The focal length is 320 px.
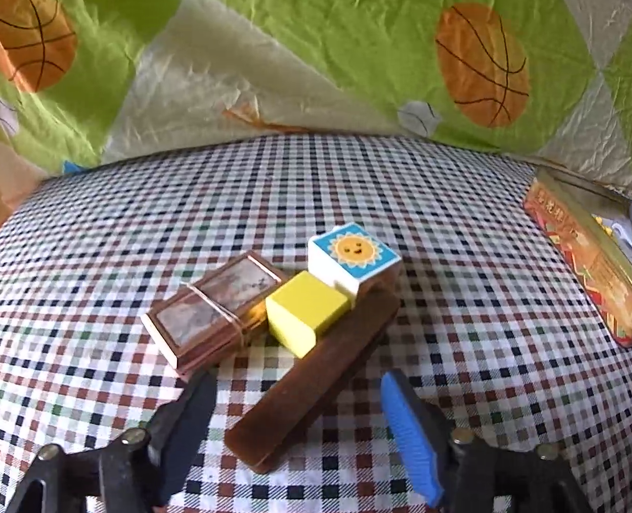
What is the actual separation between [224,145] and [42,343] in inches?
10.99

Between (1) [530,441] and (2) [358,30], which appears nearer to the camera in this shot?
(1) [530,441]

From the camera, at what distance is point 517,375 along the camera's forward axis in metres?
0.137

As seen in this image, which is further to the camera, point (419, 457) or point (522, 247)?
point (522, 247)

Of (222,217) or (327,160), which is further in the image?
(327,160)

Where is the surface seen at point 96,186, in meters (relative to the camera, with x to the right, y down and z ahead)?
(-0.235, -0.084, 0.275)

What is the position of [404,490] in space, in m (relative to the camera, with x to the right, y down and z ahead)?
(0.037, 0.091, 0.095)

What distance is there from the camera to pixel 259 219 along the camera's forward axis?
0.742ft

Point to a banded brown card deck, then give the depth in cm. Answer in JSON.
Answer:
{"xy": [215, 311], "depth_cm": 14.0}

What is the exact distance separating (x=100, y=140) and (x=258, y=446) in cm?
34.0

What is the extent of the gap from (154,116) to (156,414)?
1.046 feet

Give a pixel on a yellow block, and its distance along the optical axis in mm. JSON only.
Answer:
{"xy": [307, 311], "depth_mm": 129}

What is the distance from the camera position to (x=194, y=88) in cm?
28.0

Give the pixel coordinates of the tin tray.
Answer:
(588, 262)

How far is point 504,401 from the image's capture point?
125 millimetres

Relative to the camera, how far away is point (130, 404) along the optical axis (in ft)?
0.375

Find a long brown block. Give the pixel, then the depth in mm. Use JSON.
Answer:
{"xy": [312, 370], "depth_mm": 113}

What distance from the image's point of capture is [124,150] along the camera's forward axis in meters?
0.288

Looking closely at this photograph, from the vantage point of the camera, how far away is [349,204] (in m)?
0.248

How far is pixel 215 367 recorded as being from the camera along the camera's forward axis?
13.5cm

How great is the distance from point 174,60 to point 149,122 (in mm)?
75
